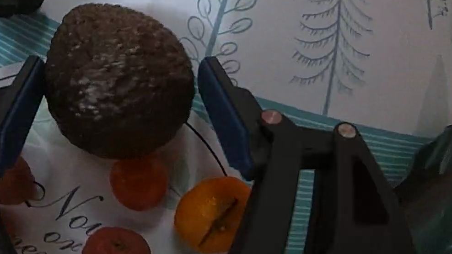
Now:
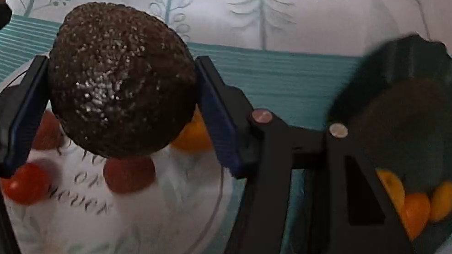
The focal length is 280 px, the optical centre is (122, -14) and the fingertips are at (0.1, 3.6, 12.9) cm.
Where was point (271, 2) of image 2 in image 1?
[345, 48]
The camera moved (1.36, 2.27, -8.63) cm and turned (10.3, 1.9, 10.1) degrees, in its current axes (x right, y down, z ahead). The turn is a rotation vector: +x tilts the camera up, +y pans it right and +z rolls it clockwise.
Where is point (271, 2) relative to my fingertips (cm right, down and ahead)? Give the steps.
Same point in image 1: (345, 48)
Lens distortion: too large to triangulate
Estimated depth ≈ 21.2 cm
Right of the camera ≈ 12.6 cm
Down from the camera ≈ 1.3 cm
Offset = (right, down, depth) - fingertips = (12.6, 1.3, 21.2) - (0.1, 3.6, 12.9) = (12.5, -2.3, 8.3) cm
Between the fingers? no
